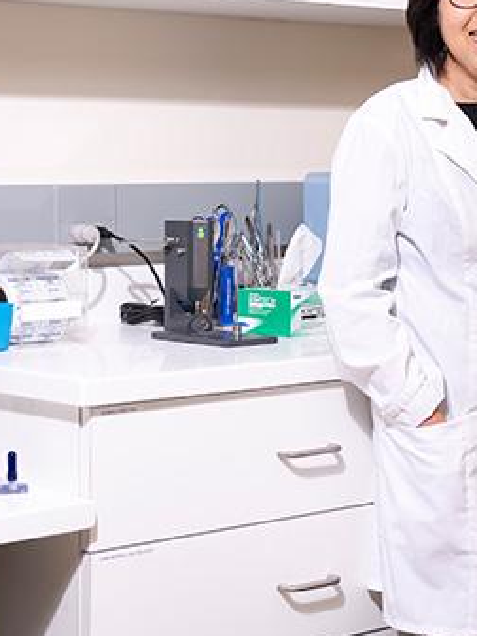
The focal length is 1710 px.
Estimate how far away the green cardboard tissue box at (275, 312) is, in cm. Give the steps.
Opposite edges: (237, 313), (322, 312)
True size ≈ 13.5 cm
Size in pixels = sqrt((322 - 237)^2 + (313 - 312)^2) = 85 px
Distance = focal length * true size / size in pixels = 1710 * 13.5 / 85 = 271.6 cm
